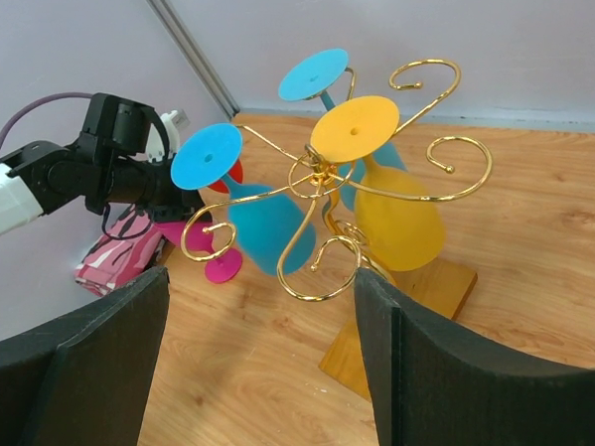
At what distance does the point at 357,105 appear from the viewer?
1.202ft

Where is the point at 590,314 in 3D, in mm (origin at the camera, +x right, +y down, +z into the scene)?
(334, 104, 500)

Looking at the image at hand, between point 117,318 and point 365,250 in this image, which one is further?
point 365,250

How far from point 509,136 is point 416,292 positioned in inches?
12.17

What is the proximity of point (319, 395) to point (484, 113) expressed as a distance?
20.94 inches

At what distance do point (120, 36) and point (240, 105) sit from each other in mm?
326

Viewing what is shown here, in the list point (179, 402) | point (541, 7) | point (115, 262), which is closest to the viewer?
point (541, 7)

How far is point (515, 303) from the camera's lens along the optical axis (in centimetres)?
53.9

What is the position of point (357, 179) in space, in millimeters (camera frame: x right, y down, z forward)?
(55, -41, 406)

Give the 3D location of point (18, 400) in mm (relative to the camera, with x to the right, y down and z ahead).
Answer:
(-42, 26, 61)

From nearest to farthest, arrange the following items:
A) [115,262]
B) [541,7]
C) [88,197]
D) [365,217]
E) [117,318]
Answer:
[117,318], [365,217], [88,197], [541,7], [115,262]

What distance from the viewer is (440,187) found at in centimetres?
68.4

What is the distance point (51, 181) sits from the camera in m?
0.434

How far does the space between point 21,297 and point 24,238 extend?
11.5 cm

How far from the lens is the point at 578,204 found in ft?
1.904

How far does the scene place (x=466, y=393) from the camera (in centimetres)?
6.2

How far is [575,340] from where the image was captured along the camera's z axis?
0.491m

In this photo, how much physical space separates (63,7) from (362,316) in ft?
2.803

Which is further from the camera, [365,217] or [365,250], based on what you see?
[365,250]

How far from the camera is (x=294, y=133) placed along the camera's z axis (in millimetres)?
916

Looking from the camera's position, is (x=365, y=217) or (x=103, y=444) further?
(x=365, y=217)

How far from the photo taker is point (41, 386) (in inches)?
2.64

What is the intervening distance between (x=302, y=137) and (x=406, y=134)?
0.221 m
